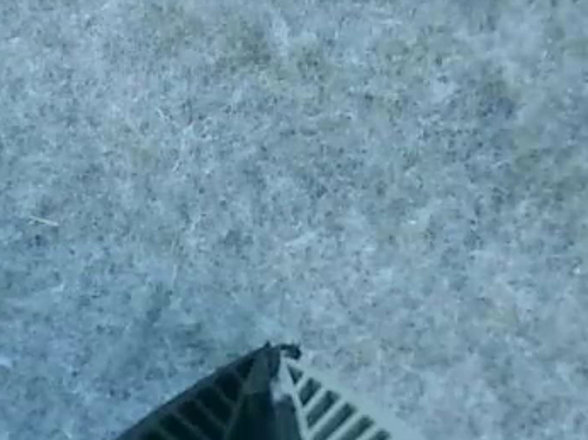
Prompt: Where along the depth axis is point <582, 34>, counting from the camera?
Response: Looks like 137mm.

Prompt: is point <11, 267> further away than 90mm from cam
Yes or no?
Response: Yes.

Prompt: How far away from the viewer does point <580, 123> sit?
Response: Point <580, 123> sits about 135mm away.

